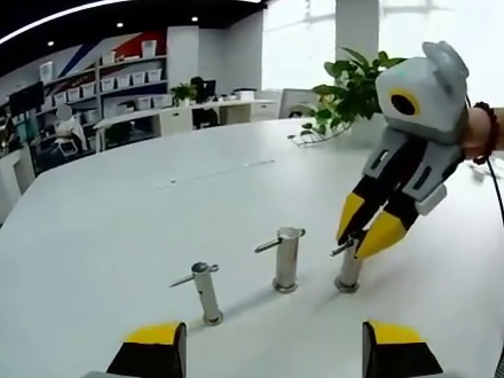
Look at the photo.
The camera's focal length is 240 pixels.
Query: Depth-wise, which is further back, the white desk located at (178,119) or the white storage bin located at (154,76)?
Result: white storage bin
